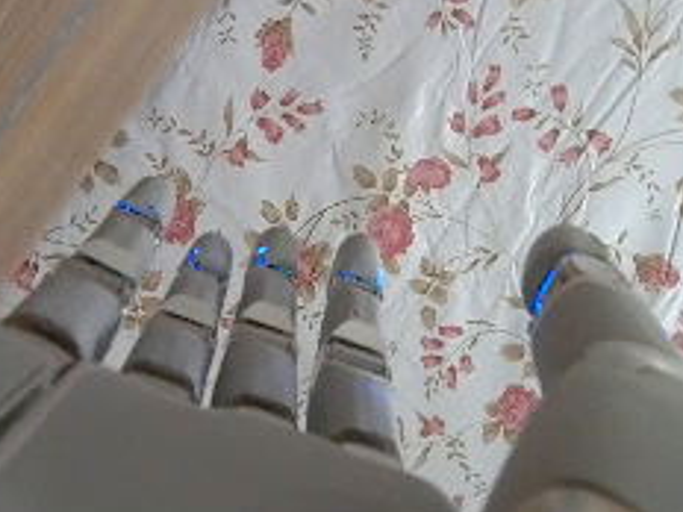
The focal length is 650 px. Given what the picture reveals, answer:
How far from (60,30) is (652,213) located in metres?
0.561

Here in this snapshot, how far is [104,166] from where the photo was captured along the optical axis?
61.9cm

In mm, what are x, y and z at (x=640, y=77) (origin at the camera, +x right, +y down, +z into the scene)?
(277, -154, 638)

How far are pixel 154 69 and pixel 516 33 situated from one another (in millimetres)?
334

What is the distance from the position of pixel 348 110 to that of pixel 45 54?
335 millimetres

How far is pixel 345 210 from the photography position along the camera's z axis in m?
0.648

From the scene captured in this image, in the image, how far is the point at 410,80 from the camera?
2.058 ft

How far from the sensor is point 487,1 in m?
0.617

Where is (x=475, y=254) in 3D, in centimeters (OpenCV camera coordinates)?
(13.1, -0.1, 66.4)

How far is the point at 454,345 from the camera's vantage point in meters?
0.682

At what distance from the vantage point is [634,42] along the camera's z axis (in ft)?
2.071

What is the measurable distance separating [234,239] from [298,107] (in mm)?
136

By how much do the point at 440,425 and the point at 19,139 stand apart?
490mm

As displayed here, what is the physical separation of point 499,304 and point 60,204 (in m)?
0.435

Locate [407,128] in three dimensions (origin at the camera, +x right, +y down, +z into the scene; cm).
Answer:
(6.1, -11.4, 63.5)

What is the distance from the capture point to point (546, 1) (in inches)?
24.40

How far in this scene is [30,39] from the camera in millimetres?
311

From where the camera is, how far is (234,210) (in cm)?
64.1
